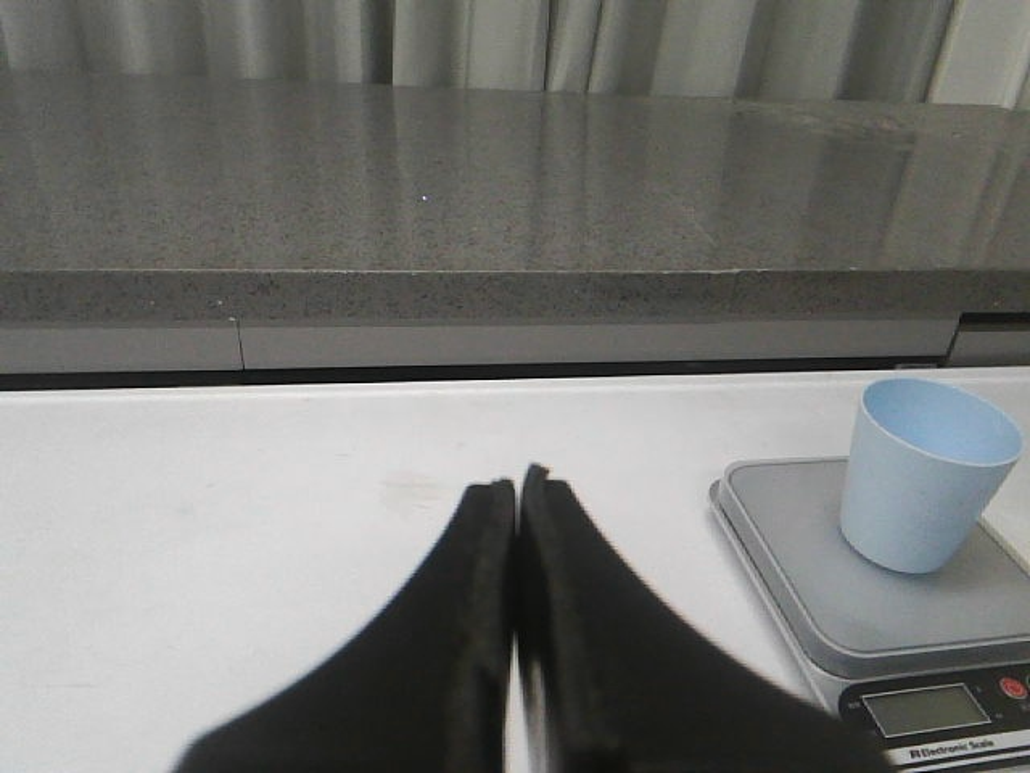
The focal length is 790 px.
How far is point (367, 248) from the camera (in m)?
0.594
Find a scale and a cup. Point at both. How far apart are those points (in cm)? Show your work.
Scale: pixel (918, 659), depth: about 37.2 cm
Cup: pixel (931, 500), depth: about 37.6 cm
Offset in the image plane: about 7.4 cm
Depth offset = 37.6 - 37.2 = 0.4 cm
Straight-line distance = sqrt(offset in the image plane^2 + depth offset^2) = sqrt(7.4^2 + 0.4^2) = 7.4 cm
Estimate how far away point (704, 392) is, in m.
0.627
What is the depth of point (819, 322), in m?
0.648
